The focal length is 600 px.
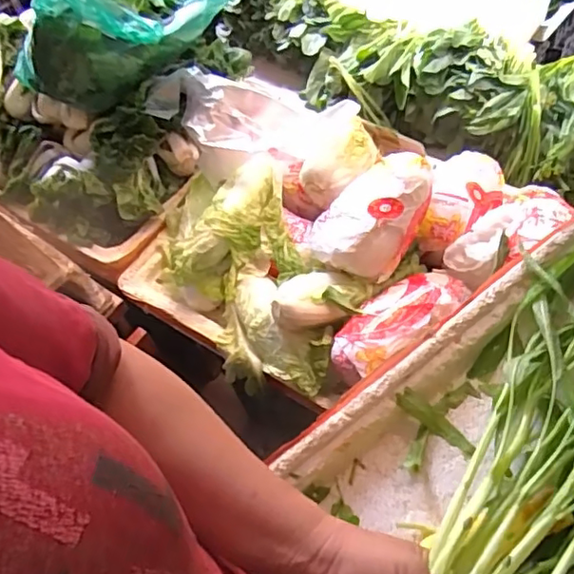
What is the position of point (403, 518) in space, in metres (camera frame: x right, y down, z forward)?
(0.094, 0.185, 0.476)

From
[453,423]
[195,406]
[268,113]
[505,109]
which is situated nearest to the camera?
[195,406]

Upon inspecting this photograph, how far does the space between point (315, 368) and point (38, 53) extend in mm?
574

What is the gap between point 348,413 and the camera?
19.56 inches

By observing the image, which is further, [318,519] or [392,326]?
[392,326]

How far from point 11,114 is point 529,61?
3.046ft

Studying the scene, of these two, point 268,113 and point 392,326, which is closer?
point 392,326

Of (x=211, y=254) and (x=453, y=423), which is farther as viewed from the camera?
(x=211, y=254)

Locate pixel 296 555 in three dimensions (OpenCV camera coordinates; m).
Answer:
(0.007, 0.169, 0.380)

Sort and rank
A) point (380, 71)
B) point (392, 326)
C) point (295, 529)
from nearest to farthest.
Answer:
point (295, 529)
point (392, 326)
point (380, 71)

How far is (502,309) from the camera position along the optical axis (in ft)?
1.666

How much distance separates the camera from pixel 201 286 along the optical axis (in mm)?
830

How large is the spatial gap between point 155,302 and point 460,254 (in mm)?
427

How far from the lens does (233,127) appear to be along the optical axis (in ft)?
2.783

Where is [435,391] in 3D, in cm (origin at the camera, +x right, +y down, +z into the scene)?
(12.9, 8.9, 50.7)

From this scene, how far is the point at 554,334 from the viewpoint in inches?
18.48

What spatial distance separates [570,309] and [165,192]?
2.186 ft

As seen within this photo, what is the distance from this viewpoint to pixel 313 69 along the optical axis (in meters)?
1.266

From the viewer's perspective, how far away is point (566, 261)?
0.513 m

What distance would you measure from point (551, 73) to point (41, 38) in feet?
2.737

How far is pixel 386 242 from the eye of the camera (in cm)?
72.6

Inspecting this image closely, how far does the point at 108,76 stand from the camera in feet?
2.797

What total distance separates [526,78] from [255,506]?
36.94 inches
